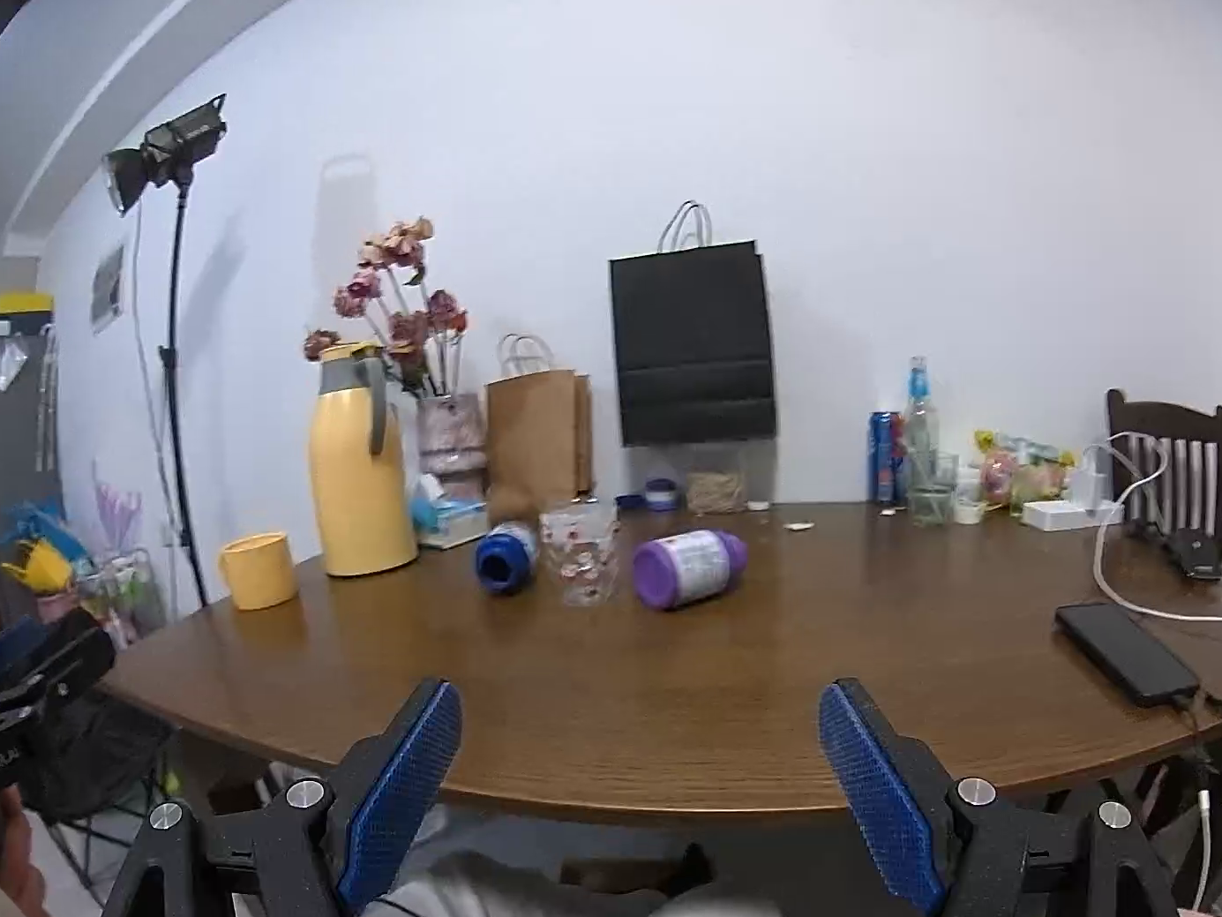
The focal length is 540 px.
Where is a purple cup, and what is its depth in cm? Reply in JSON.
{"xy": [688, 568], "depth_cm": 47.0}
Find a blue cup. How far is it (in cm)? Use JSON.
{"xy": [508, 558], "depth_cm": 55.1}
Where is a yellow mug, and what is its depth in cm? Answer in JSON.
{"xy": [257, 568], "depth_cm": 52.6}
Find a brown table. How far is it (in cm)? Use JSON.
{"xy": [737, 684], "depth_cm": 35.1}
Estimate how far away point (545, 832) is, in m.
1.091
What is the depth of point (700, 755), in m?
0.278
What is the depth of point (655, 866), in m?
0.807
